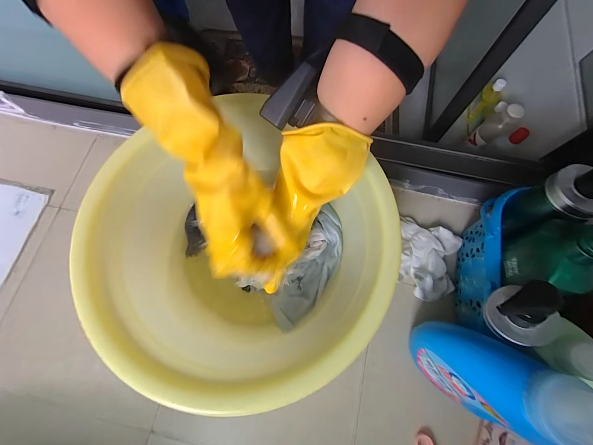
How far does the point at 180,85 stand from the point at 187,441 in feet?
1.589

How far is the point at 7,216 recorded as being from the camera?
0.504 m

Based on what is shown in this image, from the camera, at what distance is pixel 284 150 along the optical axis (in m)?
0.287

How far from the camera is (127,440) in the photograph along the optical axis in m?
0.406

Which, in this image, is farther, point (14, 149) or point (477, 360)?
point (14, 149)

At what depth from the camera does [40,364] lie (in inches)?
17.17

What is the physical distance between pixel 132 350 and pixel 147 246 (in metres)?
0.155

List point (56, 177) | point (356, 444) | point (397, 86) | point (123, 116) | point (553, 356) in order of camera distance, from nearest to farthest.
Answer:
point (397, 86), point (553, 356), point (356, 444), point (56, 177), point (123, 116)

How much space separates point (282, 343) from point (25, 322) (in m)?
0.439

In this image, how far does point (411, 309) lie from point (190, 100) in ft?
1.435

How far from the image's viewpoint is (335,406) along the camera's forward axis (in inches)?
15.82

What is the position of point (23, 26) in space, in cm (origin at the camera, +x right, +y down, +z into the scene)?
(-85.9, -61.8, 84.0)

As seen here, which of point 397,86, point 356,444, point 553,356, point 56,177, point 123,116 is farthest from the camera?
point 123,116

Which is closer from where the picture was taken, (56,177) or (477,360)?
(477,360)

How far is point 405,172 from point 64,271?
2.193 ft

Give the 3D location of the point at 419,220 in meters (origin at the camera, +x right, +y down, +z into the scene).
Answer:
(0.231, -0.004, 0.500)

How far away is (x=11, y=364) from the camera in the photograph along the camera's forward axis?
0.432m

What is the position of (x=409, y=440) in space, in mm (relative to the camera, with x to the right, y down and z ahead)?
(165, 319, 391)

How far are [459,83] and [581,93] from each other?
8.35 inches

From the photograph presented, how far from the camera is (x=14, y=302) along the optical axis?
1.500 feet

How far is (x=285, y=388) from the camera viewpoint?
27.3 centimetres

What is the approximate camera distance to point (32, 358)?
0.436 m
